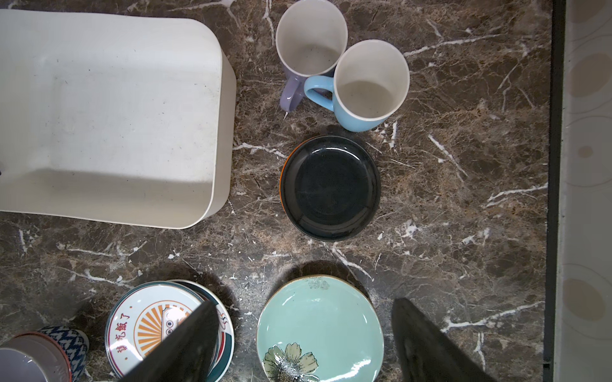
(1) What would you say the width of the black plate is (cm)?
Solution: about 15.4 cm
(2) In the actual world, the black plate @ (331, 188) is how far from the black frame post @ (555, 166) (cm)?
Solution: about 34.2 cm
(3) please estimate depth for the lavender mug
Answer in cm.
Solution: about 31.2 cm
